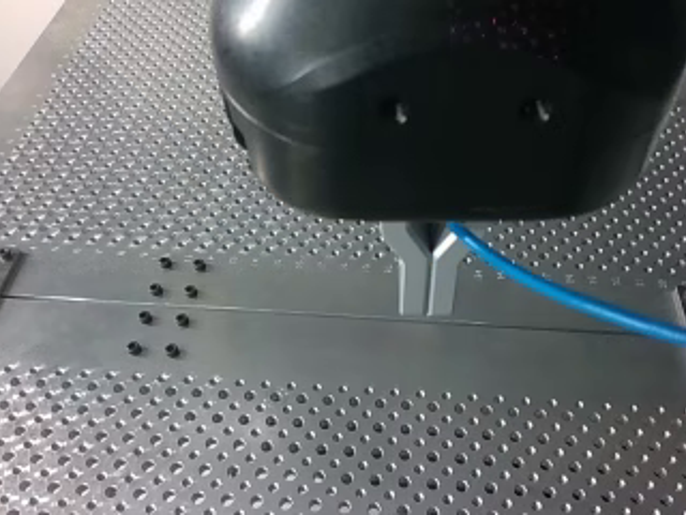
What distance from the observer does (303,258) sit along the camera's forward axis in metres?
0.586

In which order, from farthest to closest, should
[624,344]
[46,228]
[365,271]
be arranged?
[46,228], [365,271], [624,344]

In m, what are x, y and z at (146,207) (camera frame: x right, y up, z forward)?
(-0.186, 0.048, 0.634)

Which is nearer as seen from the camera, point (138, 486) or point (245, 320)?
point (138, 486)

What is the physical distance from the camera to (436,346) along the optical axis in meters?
0.520

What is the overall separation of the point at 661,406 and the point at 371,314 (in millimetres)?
234

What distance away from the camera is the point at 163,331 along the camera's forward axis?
1.762 feet

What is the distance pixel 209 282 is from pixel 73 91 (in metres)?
0.338

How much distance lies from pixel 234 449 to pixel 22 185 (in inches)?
14.45

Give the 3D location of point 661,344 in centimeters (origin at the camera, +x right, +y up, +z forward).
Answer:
(25.8, -7.0, 51.5)

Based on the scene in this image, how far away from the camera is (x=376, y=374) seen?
505 mm

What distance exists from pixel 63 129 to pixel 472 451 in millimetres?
541

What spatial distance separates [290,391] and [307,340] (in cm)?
4.9

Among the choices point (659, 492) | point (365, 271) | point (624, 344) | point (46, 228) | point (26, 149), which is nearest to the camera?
point (659, 492)

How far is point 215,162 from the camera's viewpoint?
0.677 meters

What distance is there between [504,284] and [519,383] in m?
0.099

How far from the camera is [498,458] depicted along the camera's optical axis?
45.6 cm

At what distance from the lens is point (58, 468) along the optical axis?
1.519ft

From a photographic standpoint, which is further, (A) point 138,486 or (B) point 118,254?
(B) point 118,254

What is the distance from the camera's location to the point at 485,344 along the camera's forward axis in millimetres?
520

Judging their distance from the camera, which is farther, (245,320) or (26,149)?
(26,149)

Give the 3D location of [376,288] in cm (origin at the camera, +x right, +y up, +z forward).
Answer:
(2.9, -2.7, 56.1)

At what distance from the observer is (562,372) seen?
0.501 m
